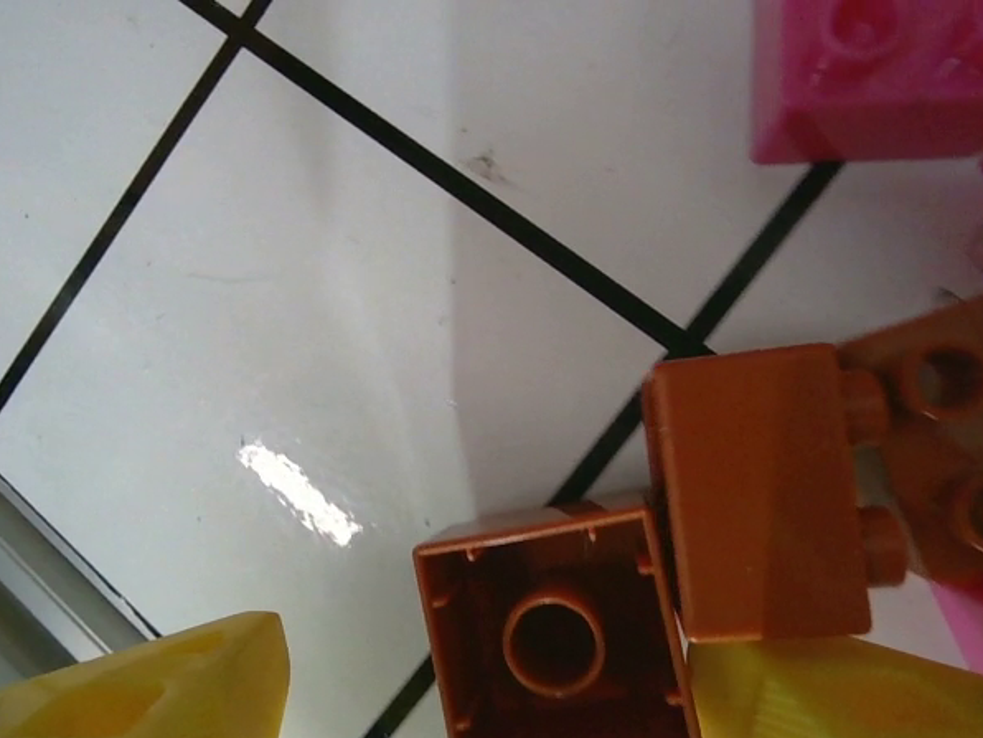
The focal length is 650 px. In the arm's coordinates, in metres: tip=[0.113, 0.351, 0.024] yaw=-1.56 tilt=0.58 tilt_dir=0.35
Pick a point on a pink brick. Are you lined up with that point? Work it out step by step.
Pink brick: at (860, 78)
Going straight down, the gripper lands at: (483, 643)
Offset right in the image: about 0.051 m
Offset up in the image: about 0.072 m
Image right, in the arm's axes = (cos(yaw), sin(yaw)) = (cos(-1.56), sin(-1.56)) = (0.011, -1.000)
Image up, in the arm's axes = (-sin(yaw), cos(yaw)) = (1.000, 0.011)
Move = offset right * image right + offset up * image up = 0.051 * (0.011, -1.000) + 0.072 * (1.000, 0.011) = (0.073, -0.050) m
Goal = tip + move = (0.113, 0.351) + (0.073, -0.050) = (0.186, 0.301) m
Length of the move = sqrt(0.073^2 + (-0.050)^2) = 0.088 m
Lined up (within 0.02 m)? 0.088 >= 0.02, so no
